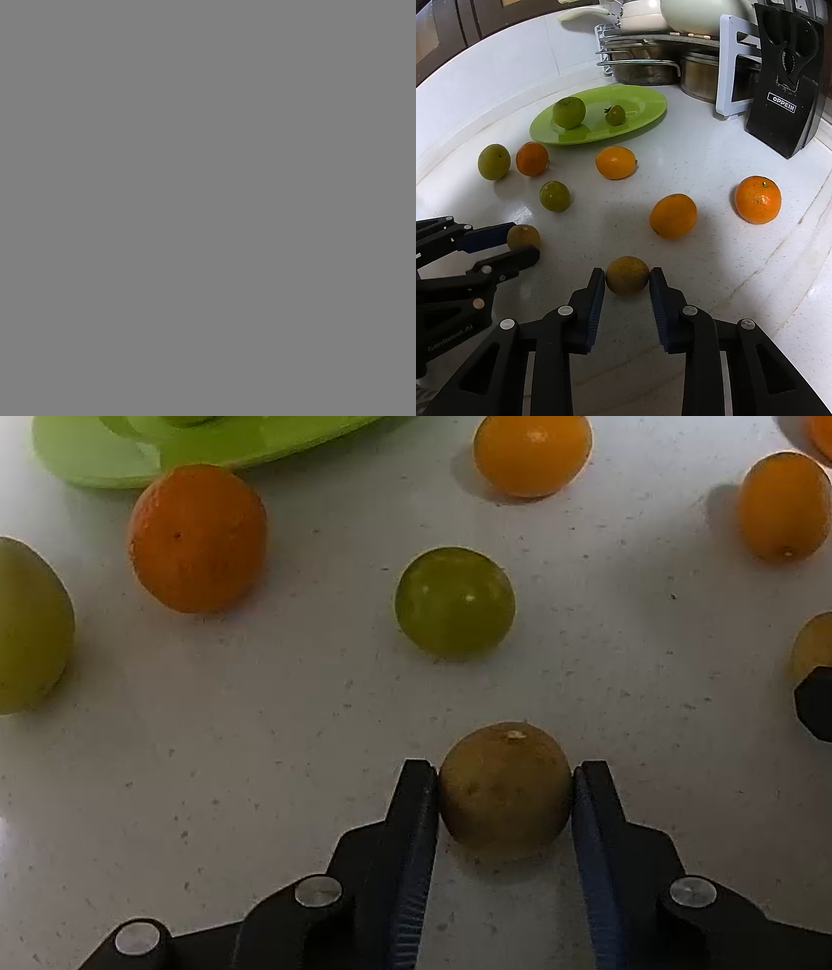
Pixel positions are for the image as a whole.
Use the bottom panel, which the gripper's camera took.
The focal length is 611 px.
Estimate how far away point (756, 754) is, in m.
0.14
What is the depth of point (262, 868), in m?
0.12
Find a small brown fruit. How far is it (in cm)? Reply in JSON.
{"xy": [504, 818], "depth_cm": 10.9}
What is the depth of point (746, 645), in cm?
16.0
